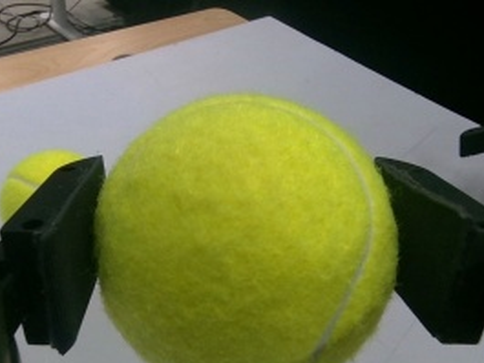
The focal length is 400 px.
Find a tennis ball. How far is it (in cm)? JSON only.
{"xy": [247, 232], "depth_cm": 7.7}
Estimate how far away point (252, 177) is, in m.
0.079
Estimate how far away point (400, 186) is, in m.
0.096
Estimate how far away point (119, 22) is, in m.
2.069
